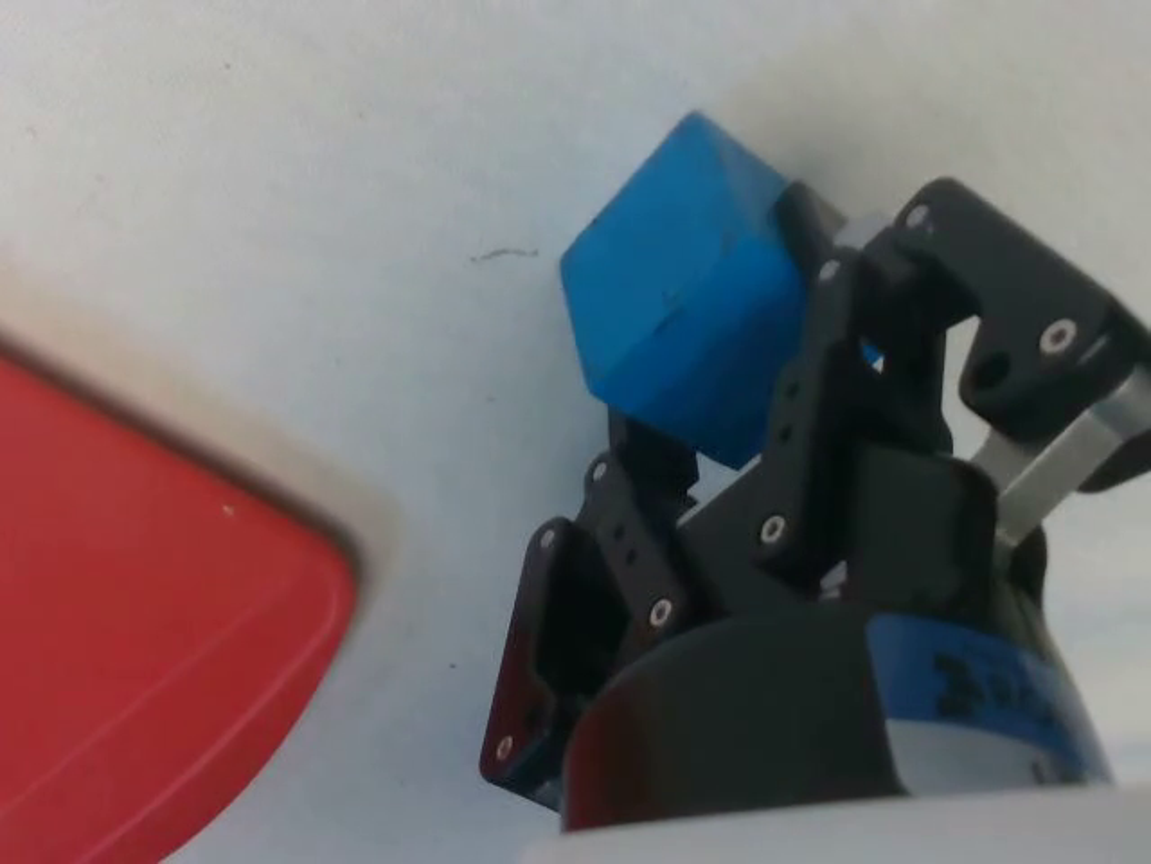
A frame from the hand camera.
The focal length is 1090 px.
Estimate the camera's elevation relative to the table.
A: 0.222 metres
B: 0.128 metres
A
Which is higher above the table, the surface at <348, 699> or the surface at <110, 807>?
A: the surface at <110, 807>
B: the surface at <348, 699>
A
